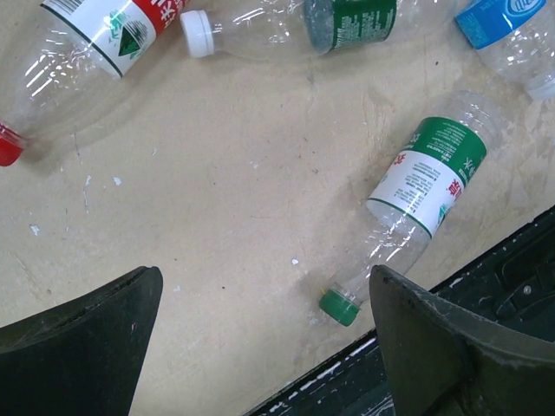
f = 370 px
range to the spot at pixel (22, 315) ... 11.3 inches
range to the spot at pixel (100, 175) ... 11.8 inches
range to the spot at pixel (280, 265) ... 13.1 inches
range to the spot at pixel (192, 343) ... 12.5 inches
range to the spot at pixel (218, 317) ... 12.7 inches
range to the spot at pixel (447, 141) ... 11.9 inches
